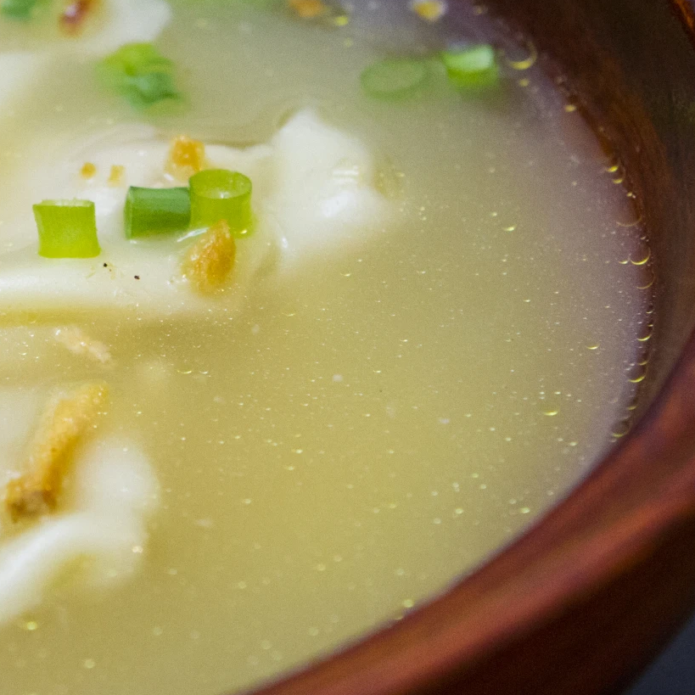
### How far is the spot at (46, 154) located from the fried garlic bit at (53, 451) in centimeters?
4.6cm

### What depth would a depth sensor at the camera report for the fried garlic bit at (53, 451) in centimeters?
24.7cm

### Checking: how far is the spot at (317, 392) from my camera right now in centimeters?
25.5cm

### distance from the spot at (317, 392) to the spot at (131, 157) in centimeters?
3.5cm

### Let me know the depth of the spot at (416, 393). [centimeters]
25.4cm

